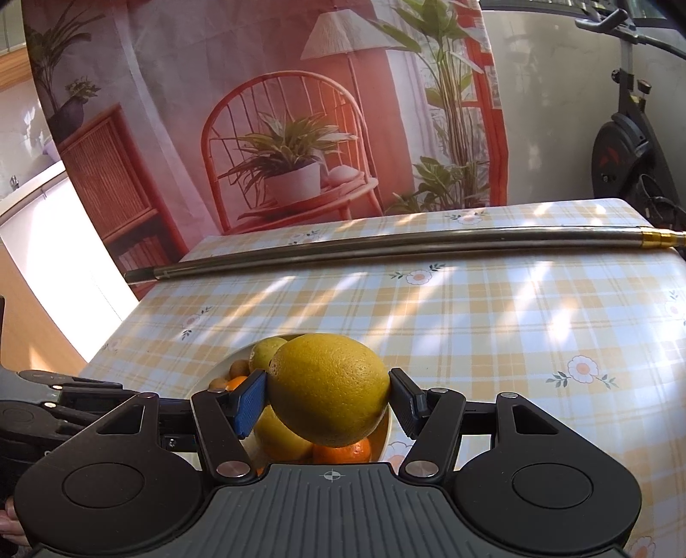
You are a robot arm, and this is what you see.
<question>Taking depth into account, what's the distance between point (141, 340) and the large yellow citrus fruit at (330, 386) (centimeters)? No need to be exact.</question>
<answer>45 centimeters</answer>
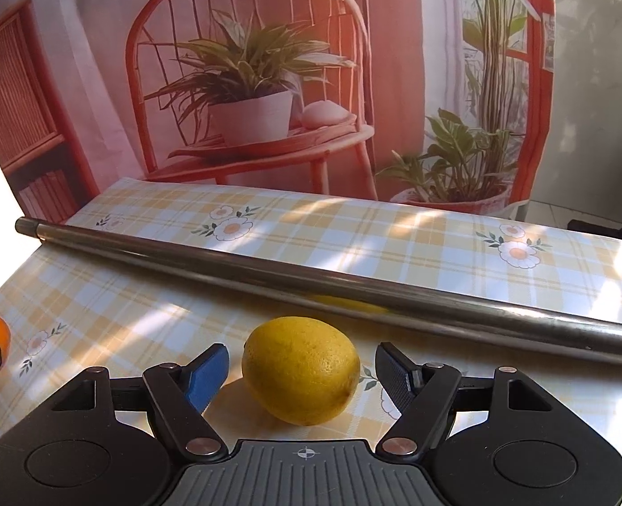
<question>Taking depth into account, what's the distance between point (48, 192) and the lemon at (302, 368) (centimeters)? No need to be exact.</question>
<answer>64 centimeters</answer>
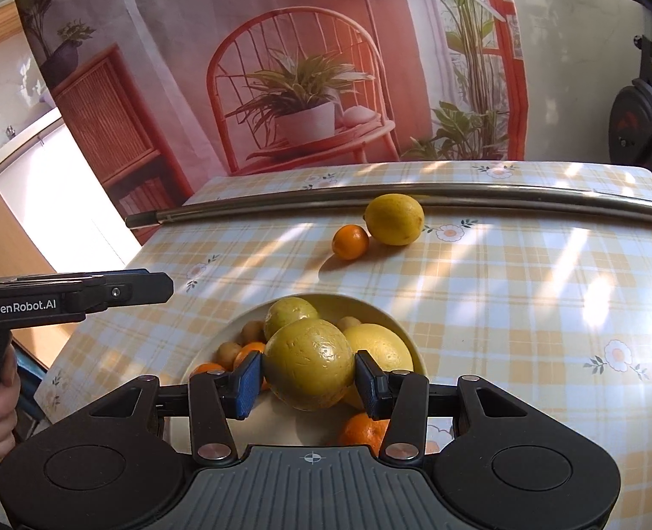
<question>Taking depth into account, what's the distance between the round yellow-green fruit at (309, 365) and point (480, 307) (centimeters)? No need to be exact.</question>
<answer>20 centimeters</answer>
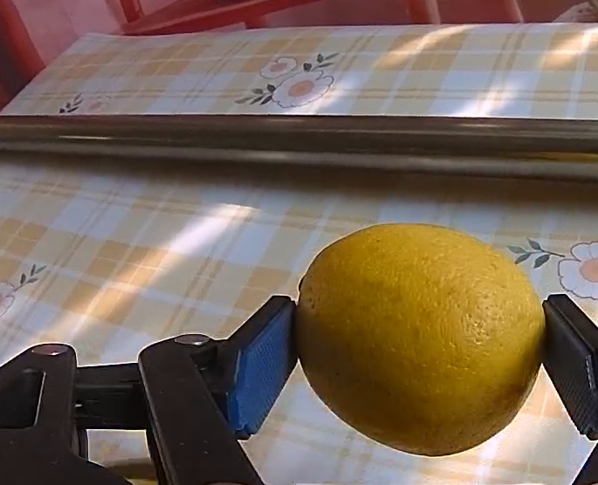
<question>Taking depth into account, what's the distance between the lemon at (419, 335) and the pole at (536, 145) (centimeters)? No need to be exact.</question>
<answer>18 centimeters</answer>
